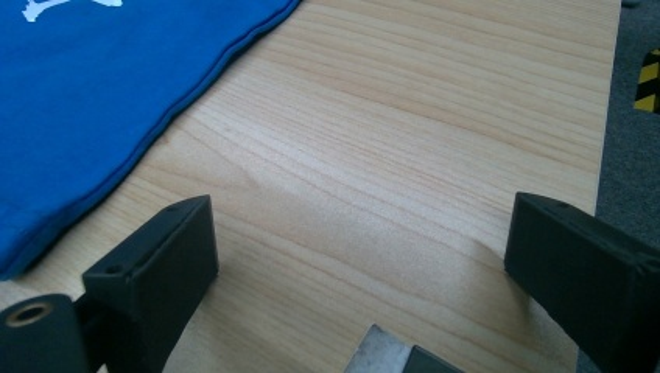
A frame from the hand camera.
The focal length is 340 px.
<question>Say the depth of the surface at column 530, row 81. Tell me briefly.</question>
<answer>Approximately 14.0 cm.</answer>
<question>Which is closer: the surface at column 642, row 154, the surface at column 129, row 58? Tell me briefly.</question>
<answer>Closer: the surface at column 129, row 58</answer>
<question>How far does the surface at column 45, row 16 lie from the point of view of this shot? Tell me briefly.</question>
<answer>16.1 cm from the camera.</answer>
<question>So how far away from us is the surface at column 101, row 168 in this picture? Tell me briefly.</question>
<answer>Somewhere near 11.7 cm.</answer>
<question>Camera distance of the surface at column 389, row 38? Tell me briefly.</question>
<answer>Roughly 15.5 cm from the viewpoint.</answer>
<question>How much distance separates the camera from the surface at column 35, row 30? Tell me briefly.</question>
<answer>Estimated at 15.5 cm.</answer>
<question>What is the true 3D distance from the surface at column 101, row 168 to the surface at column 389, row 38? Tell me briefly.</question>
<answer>Looks like 12.9 cm.</answer>
